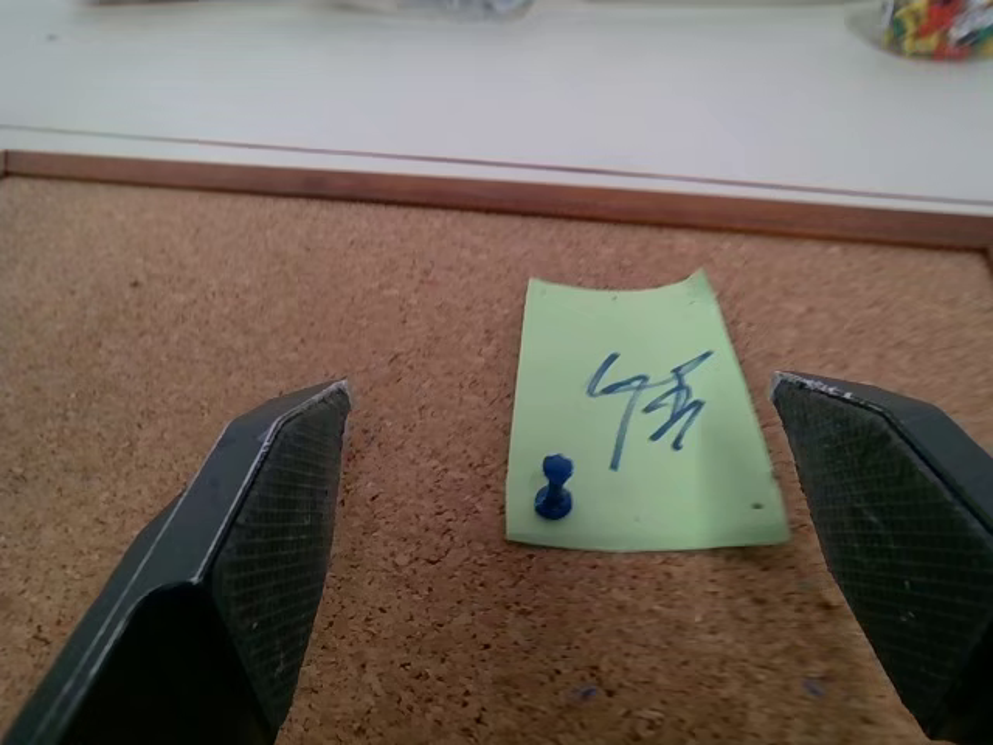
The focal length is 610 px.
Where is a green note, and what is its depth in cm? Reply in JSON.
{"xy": [632, 388], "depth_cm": 14.6}
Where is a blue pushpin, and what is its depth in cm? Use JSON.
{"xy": [553, 503], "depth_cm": 12.3}
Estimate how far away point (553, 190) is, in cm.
20.7
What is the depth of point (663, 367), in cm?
15.0
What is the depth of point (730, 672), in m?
0.101
